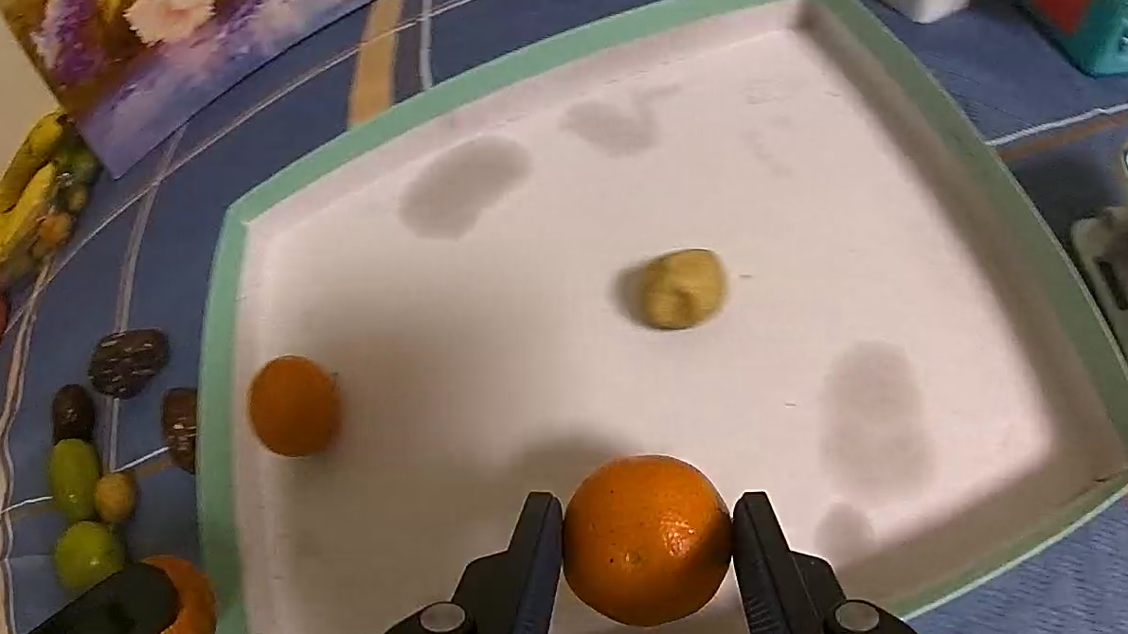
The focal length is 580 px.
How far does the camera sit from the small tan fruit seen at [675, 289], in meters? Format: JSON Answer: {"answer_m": 0.162}
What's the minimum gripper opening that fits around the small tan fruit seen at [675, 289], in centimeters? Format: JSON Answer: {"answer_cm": 2.6}
